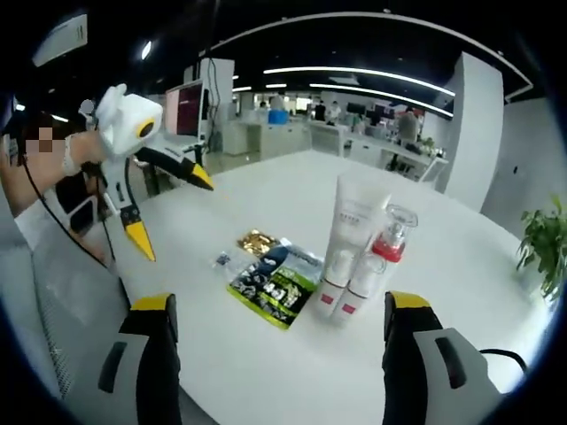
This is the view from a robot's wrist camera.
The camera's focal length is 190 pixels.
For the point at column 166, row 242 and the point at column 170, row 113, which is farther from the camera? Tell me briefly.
the point at column 170, row 113
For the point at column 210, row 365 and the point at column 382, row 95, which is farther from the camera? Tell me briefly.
the point at column 382, row 95
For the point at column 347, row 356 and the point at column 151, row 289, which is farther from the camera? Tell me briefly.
the point at column 151, row 289
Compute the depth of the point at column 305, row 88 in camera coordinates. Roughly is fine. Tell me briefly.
About 165 in.
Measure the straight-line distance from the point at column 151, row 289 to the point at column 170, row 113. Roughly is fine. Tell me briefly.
Straight line: 30 in.
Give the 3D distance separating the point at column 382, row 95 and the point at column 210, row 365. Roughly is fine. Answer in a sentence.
My estimate is 211 in.
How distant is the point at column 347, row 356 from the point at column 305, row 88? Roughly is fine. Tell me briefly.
Estimated: 212 in.
